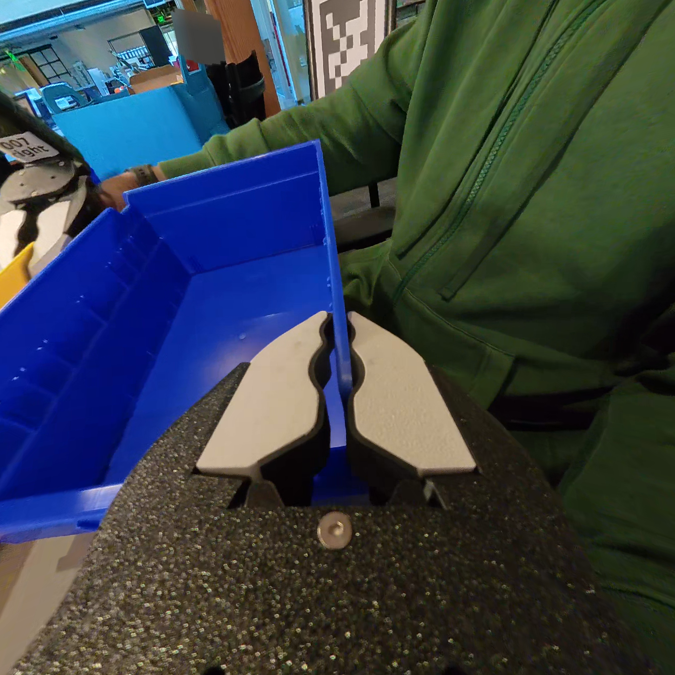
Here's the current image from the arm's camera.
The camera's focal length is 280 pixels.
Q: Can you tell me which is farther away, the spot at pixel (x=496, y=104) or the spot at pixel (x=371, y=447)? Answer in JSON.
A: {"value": "spot at pixel (x=496, y=104)"}
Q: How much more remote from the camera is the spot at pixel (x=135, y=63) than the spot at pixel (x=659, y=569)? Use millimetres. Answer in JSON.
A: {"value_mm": 4429}
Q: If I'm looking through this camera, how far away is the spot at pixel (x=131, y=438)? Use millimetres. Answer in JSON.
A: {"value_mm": 218}
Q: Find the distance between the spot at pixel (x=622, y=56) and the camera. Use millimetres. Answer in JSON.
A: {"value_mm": 174}
